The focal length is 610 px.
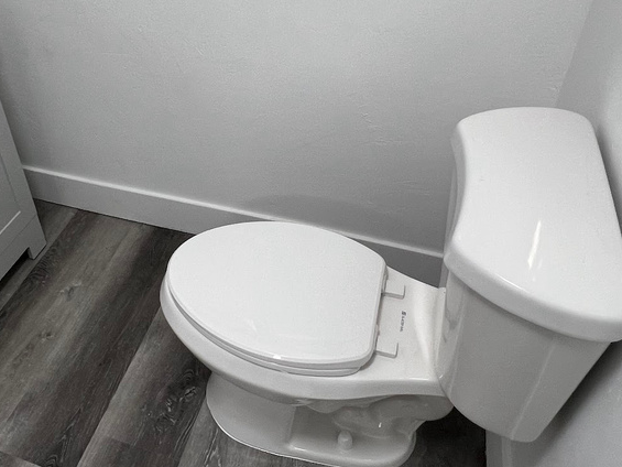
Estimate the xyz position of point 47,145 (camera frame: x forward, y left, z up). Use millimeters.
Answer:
(1802, 822, 270)

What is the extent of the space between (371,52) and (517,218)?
0.61 m

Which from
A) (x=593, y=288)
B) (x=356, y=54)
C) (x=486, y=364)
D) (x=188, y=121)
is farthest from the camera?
(x=188, y=121)

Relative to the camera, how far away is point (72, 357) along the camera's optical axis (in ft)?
5.06

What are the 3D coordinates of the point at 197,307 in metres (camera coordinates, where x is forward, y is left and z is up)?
(1.13, 0.21, -0.13)

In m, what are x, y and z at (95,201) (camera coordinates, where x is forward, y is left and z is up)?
(1.90, 0.70, 0.10)

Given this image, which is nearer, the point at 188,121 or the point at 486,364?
the point at 486,364

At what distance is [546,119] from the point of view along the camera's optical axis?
1049 millimetres

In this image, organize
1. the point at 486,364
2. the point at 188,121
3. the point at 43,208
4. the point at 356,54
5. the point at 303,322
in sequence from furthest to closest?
the point at 43,208
the point at 188,121
the point at 356,54
the point at 303,322
the point at 486,364

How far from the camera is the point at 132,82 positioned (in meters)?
1.54

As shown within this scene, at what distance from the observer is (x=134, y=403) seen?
146 centimetres

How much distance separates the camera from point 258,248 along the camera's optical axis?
1233mm

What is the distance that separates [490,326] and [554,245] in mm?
139

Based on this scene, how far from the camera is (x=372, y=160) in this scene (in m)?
1.53

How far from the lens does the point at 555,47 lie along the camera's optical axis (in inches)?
49.0

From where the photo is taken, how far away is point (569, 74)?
125cm

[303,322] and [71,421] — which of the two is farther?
[71,421]

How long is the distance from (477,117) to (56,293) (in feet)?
4.05

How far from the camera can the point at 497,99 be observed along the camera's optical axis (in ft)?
4.43

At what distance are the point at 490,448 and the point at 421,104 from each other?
74cm

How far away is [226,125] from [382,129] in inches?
15.9

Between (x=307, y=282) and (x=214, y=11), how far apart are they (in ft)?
2.15

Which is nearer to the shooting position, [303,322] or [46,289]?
[303,322]
